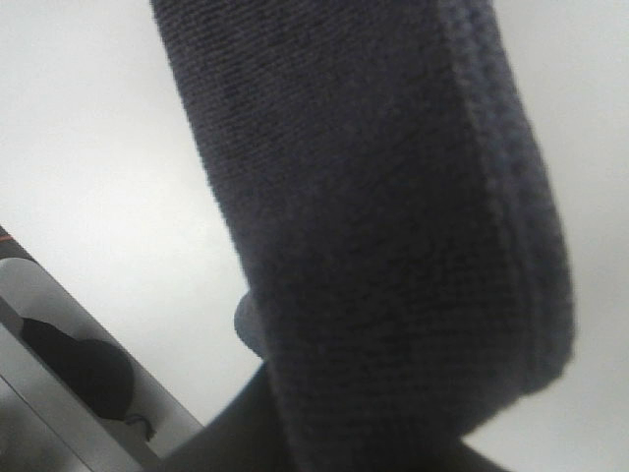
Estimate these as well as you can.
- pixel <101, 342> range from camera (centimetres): 35.4
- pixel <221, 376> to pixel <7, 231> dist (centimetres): 19.1
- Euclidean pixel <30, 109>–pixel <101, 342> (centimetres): 18.7
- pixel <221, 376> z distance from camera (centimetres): 34.3
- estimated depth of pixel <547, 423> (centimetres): 32.8
